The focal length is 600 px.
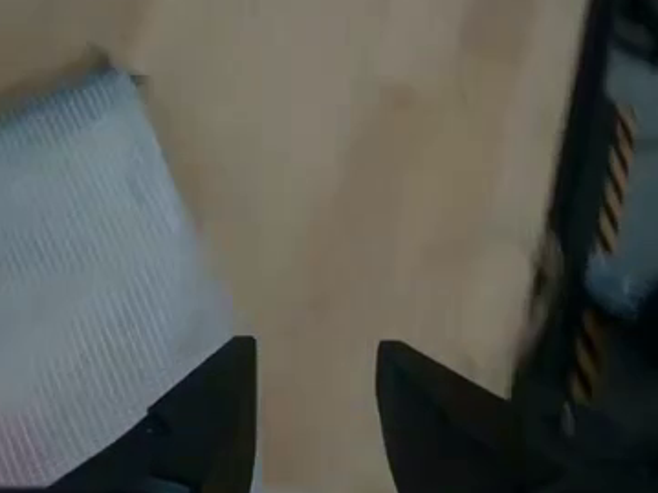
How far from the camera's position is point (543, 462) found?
6.5cm

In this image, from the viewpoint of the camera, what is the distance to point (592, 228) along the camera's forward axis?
0.35 metres

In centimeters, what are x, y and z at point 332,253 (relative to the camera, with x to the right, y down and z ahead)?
(0.1, 0.4, 30.8)

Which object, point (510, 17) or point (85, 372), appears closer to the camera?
point (85, 372)

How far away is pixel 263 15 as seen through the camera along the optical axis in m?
0.33

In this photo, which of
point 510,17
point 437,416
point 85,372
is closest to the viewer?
point 437,416

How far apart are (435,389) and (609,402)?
0.934 feet

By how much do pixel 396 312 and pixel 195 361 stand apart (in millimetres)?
105

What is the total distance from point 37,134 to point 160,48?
8.0 cm

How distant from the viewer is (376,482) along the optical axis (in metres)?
0.29

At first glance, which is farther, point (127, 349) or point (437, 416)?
point (127, 349)

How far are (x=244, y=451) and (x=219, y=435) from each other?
0.02m

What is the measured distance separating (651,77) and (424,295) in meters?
0.21

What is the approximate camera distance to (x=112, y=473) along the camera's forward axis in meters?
0.06

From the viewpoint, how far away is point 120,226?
28.5 centimetres

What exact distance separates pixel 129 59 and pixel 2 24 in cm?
6.8

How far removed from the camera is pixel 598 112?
1.214ft

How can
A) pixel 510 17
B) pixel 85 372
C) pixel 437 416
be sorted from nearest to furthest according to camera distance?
pixel 437 416
pixel 85 372
pixel 510 17

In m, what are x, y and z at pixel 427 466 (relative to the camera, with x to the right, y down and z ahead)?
(0.013, 0.030, 0.083)

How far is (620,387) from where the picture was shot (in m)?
0.33

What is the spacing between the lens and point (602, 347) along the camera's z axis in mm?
334

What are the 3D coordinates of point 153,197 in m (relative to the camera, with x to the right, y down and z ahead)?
(-0.089, -0.025, 0.293)

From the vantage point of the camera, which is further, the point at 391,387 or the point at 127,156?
the point at 127,156
